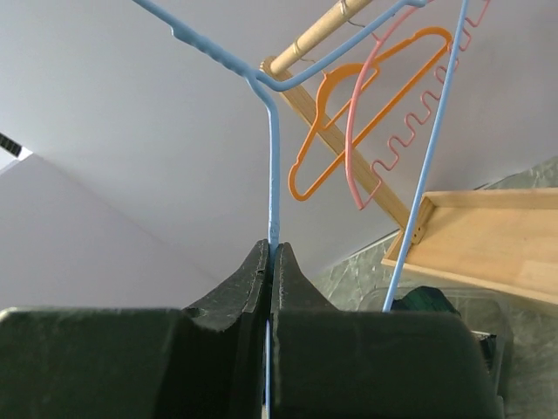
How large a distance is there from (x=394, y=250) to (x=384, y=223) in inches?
5.50

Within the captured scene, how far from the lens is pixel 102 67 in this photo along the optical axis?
81.3 centimetres

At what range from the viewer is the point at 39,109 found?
2.972 feet

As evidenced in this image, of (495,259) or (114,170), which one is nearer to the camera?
(495,259)

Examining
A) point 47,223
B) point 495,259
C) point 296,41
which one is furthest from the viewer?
point 47,223

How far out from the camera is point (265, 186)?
97.2cm

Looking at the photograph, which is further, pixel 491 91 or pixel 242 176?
pixel 242 176

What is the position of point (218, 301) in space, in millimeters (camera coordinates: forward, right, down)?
(83, -16, 23)

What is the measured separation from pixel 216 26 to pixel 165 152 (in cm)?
36.6

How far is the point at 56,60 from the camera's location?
81.7 centimetres

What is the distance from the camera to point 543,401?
490 mm

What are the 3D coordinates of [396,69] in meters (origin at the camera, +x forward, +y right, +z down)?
(0.733, 0.238, -0.298)

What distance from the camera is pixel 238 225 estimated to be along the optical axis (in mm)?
1076

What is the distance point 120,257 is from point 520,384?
101.1 centimetres

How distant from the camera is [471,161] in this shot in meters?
0.841

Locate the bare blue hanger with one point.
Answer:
(273, 157)

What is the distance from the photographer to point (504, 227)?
0.724 meters

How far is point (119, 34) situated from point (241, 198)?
1.647ft
